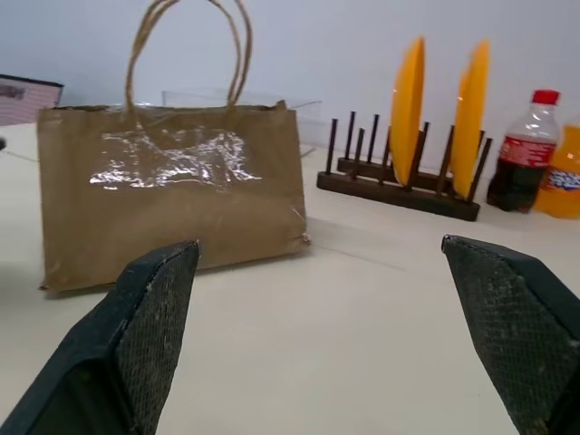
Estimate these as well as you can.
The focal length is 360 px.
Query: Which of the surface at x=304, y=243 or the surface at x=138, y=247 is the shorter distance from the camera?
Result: the surface at x=138, y=247
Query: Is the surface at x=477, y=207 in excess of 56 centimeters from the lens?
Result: nope
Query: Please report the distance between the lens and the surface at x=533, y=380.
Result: 6.7 centimeters
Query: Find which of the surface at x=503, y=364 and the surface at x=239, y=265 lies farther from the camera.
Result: the surface at x=239, y=265
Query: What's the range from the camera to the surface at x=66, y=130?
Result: 25.7 centimeters
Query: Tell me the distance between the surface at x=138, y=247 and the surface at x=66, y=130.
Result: 10.0 centimeters
